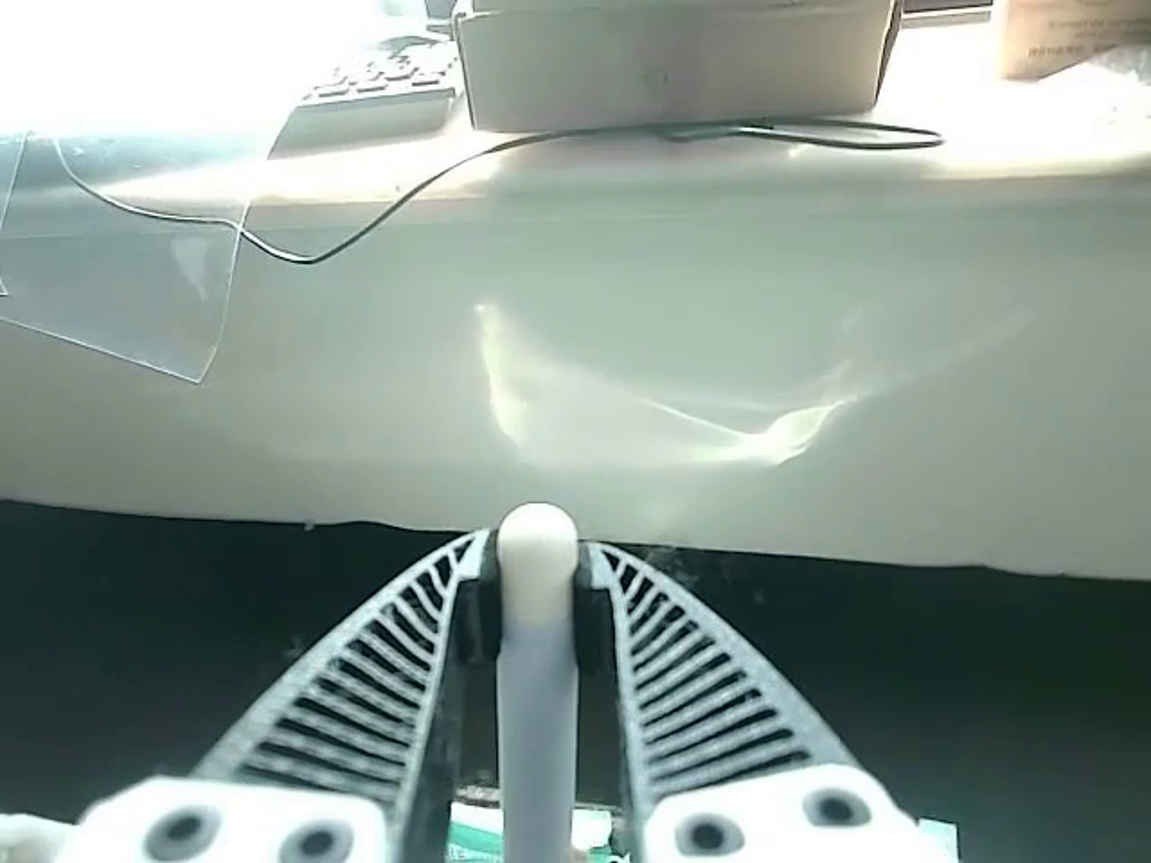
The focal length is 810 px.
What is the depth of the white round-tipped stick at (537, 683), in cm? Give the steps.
Actual size: about 1.4 cm
Edge pixels: (497, 683), (576, 683)
Size in the image = 576 - 497 = 79 px
Distance from the camera = focal length * actual size / size in the image = 810 * 1.4 / 79 = 14.4 cm
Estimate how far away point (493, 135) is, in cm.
38.7
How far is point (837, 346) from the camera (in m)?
0.402
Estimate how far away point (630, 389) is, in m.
0.441
